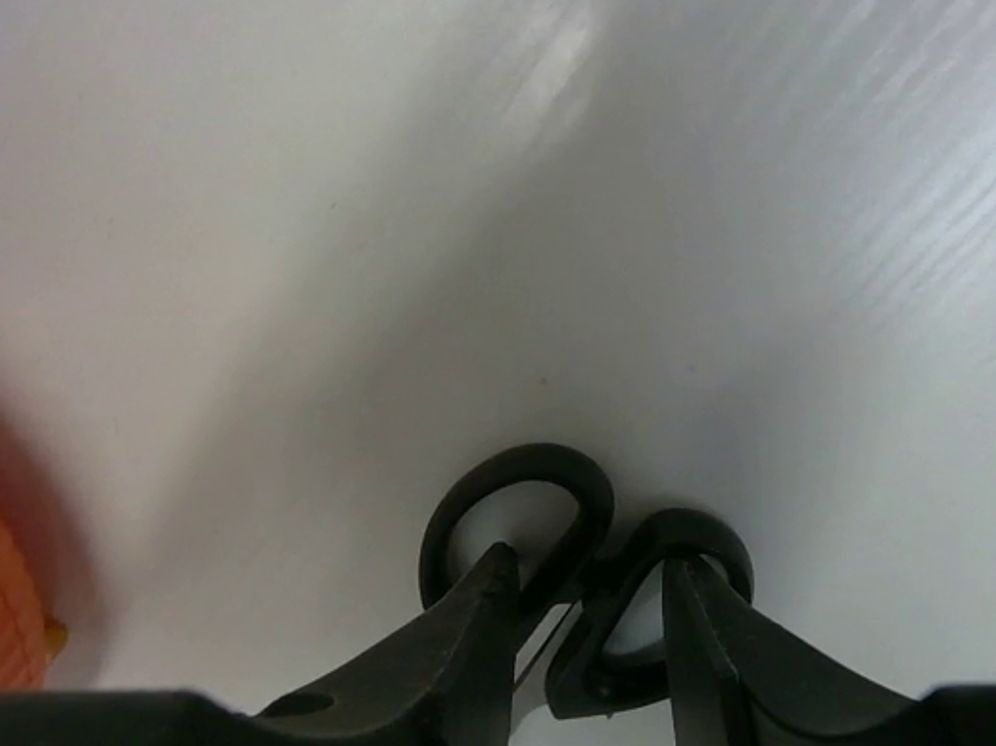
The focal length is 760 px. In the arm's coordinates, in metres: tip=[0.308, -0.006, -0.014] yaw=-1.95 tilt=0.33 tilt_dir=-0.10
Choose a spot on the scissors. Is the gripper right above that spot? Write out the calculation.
Scissors: pixel (588, 683)
Spot straight below the gripper: (590, 562)
Offset right in the picture ≈ 0.000 m
Offset up in the picture ≈ -0.027 m
Picture right, in the arm's axes = (cos(yaw), sin(yaw)) = (cos(-1.95), sin(-1.95)) = (-0.370, -0.929)
Picture up, in the arm's axes = (-sin(yaw), cos(yaw)) = (0.929, -0.370)
Move = offset right × picture right + offset up × picture up = 0.000 × (-0.370, -0.929) + (-0.027) × (0.929, -0.370) = (-0.025, 0.010) m
New position = tip + move = (0.308, -0.006) + (-0.025, 0.010) = (0.283, 0.004) m
Distance to move = √((-0.025)² + 0.010²) = 0.027 m
Lined up (within 0.02 m)? 0.027 ≥ 0.02, so no
